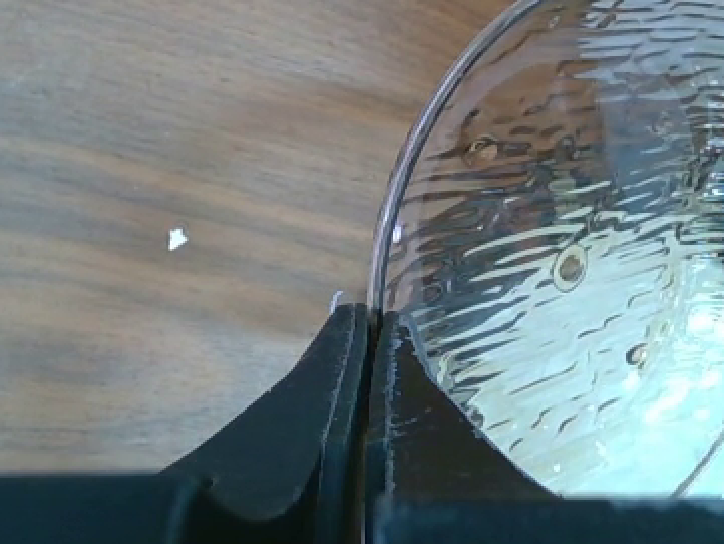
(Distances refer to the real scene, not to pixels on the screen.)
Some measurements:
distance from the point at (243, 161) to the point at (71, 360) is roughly 8.6cm
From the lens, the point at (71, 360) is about 26.3cm away.
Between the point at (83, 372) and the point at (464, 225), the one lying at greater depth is the point at (83, 372).
